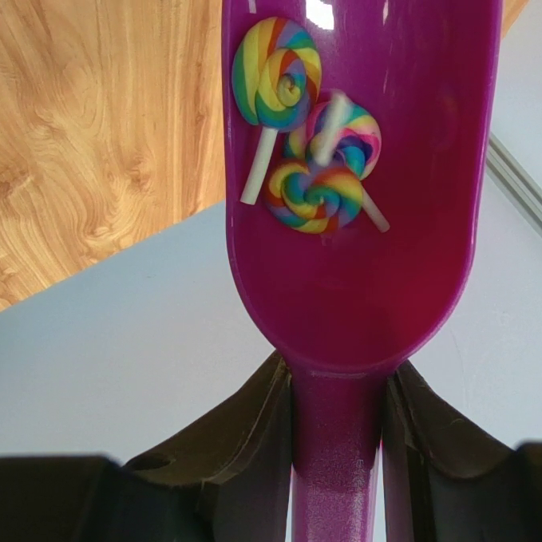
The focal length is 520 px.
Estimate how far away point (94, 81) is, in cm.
29.6
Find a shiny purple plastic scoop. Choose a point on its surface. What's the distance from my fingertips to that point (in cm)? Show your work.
Where the fingertips would meet: at (331, 344), depth ≈ 14.9 cm
Shiny purple plastic scoop: at (349, 290), depth ≈ 11.8 cm
Ahead = object depth − fingertip depth = 11.8 − 14.9 = -3.1 cm
Right of the fingertips ≈ 0.4 cm
Down from the fingertips ≈ -1.6 cm
Total distance = √(ahead² + right² + down²) = √((-3.1)² + 0.4² + (-1.6)²) = 3.5 cm
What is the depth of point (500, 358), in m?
0.635
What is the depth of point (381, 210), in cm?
11.6
